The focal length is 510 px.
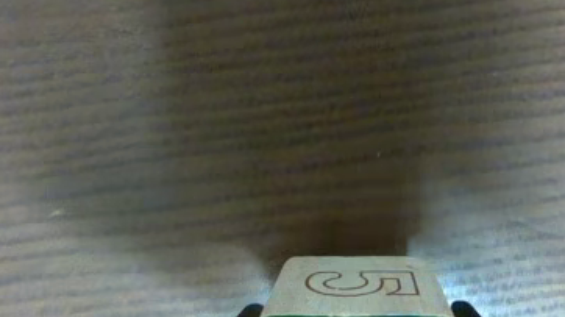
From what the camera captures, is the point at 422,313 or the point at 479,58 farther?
the point at 479,58

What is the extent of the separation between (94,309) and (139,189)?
0.102ft

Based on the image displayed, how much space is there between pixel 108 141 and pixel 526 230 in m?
0.096

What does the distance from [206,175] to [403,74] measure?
0.048m

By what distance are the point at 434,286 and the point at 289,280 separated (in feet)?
0.085

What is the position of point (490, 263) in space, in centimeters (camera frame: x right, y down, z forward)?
(4.9, 2.4, 11.3)

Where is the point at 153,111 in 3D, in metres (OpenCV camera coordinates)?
(-0.027, -0.010, 0.114)

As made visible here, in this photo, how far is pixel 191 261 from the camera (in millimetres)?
119

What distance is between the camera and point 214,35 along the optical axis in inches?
4.31

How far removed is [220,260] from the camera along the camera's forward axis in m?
0.118

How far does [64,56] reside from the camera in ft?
0.371

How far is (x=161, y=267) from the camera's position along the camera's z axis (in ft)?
0.394

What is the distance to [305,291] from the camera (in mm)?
86

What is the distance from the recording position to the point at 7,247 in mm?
122

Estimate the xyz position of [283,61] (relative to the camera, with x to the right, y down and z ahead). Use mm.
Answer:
(0, -21, 109)

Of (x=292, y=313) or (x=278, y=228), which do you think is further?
(x=278, y=228)

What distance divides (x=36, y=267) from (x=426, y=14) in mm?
104

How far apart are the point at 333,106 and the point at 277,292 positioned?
4.3 cm

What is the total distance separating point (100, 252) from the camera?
0.395 ft

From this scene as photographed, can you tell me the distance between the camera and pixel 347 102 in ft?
0.359
